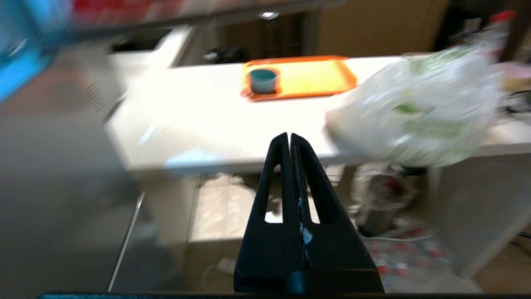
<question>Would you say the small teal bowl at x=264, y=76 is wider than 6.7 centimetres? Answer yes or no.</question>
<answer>yes</answer>
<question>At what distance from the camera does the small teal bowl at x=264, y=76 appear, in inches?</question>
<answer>37.3</answer>
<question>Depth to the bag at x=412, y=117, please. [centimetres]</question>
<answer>57.3</answer>
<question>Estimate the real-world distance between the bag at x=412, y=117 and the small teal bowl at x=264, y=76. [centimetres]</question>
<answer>53.0</answer>
